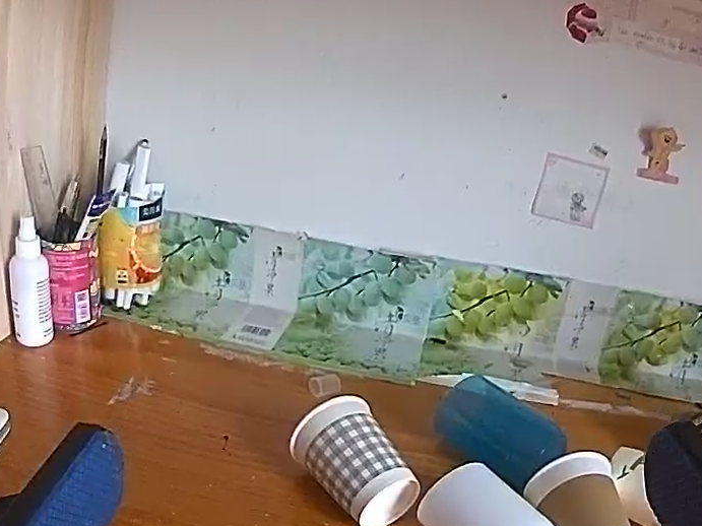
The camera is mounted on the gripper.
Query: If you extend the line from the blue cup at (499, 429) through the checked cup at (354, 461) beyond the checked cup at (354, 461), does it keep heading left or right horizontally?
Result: left
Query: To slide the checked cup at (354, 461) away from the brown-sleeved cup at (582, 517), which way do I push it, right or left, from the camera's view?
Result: left
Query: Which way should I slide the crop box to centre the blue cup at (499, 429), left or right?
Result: right
